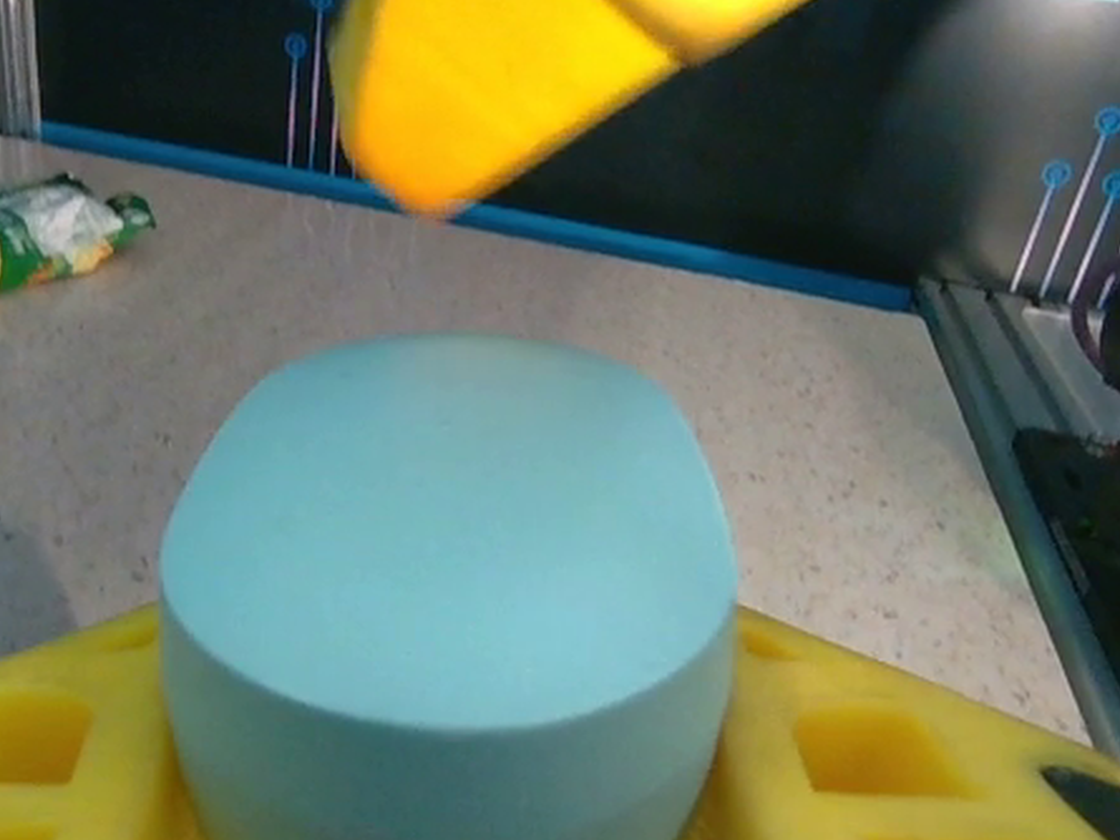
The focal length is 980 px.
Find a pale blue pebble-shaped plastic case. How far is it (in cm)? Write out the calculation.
Pixel: (449, 569)
Endpoints: (164, 618), (731, 618)
Size in the image = 731 - 164 = 567 px
Real size ~ 3.4 cm
Depth = focal length * real size / size in the image = 980 * 3.4 / 567 = 5.9 cm
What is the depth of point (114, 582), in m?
0.340
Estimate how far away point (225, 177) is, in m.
0.786
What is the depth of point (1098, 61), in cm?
60.4
